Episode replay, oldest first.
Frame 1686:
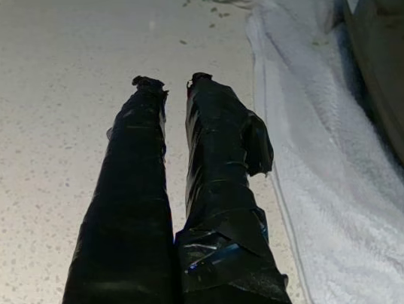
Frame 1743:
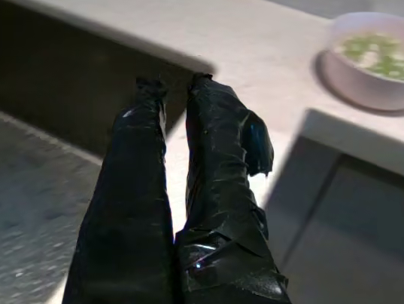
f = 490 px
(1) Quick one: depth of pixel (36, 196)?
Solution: About 0.621 m.
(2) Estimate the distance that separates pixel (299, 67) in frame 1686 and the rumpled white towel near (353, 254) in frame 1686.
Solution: About 0.209 m.
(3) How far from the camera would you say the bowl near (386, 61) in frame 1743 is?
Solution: About 0.534 m.
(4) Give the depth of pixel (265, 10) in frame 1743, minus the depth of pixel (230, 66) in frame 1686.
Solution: 0.091 m.
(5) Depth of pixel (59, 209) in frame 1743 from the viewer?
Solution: About 0.616 m.
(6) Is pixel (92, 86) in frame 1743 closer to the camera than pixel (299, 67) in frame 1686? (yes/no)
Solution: No.
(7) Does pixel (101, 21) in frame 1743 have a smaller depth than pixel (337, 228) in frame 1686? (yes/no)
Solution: No.
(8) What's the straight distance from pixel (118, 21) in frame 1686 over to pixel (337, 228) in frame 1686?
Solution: About 0.329 m.
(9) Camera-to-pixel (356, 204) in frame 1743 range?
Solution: About 0.582 m.
